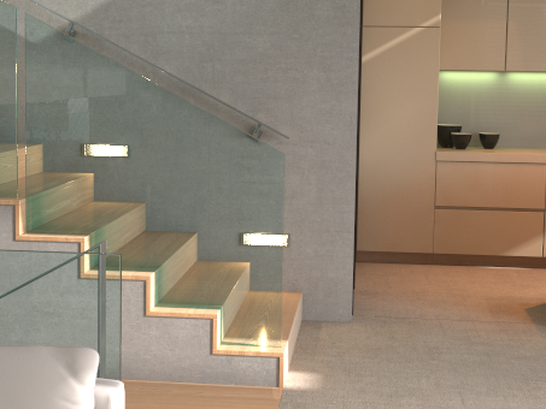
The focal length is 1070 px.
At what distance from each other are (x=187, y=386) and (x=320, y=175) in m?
1.80

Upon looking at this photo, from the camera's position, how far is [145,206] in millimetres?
5131

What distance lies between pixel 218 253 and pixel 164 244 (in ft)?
0.88

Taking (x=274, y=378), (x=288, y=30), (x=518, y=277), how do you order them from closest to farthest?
(x=274, y=378)
(x=288, y=30)
(x=518, y=277)

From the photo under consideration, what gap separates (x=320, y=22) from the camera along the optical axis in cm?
626

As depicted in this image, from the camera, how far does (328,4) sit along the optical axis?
20.5ft

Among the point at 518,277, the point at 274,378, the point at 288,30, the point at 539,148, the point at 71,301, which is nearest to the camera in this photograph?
the point at 71,301

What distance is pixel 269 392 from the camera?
5.00 m

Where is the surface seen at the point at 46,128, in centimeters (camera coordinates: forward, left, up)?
(513, 110, 37)

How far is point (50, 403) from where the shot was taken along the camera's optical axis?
7.69 feet

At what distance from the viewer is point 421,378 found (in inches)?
209

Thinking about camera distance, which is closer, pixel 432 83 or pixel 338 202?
pixel 338 202

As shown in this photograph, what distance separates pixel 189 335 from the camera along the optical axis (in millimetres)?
5098

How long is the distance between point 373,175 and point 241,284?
11.3 feet

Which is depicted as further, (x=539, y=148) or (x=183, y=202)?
(x=539, y=148)

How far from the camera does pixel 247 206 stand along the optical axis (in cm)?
509

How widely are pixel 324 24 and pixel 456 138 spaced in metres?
2.63

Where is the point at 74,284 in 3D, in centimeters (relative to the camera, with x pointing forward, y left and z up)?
(301, 56, -23)

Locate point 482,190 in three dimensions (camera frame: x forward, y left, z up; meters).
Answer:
(8.33, -1.63, 0.11)

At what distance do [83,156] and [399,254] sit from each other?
3.93m

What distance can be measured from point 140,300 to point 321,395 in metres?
0.97

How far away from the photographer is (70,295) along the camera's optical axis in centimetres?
301
